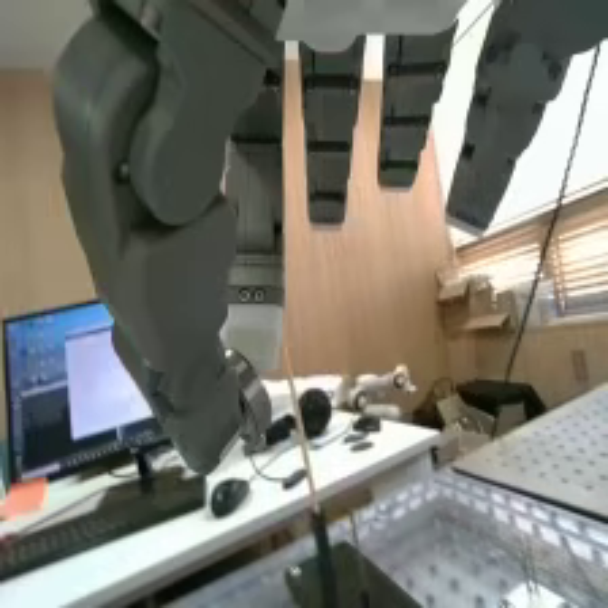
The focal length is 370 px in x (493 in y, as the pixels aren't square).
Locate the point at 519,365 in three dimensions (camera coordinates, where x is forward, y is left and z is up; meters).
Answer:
(2.698, -1.549, -0.343)

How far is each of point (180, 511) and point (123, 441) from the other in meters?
0.26

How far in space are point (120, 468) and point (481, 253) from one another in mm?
2924

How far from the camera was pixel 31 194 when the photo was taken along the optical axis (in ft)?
7.49

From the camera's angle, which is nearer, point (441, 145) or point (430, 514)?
point (430, 514)

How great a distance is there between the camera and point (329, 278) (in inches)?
111.45

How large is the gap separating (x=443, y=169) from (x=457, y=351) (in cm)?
126.4

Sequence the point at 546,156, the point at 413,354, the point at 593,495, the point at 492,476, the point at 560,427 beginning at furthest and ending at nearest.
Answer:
the point at 413,354 > the point at 546,156 > the point at 560,427 > the point at 492,476 > the point at 593,495

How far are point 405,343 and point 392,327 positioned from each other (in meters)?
0.17

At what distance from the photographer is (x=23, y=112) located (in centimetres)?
230.8

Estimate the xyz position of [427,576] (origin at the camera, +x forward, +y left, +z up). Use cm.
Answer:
(30.3, -9.8, -16.9)

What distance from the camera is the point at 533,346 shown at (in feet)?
8.53

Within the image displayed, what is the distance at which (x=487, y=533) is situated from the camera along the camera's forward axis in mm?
337

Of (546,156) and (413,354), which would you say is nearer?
(546,156)

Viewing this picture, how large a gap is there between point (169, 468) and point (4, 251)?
6.411ft

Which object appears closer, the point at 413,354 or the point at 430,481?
the point at 430,481

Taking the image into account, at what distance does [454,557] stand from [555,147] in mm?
2835

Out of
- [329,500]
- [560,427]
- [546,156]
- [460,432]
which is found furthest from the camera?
[546,156]

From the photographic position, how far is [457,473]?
46.4 cm

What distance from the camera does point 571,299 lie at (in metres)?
2.49

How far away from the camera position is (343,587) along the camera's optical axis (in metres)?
0.31

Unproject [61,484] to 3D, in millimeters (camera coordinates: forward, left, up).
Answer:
(1140, 763, -424)

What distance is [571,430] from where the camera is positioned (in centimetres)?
50.0
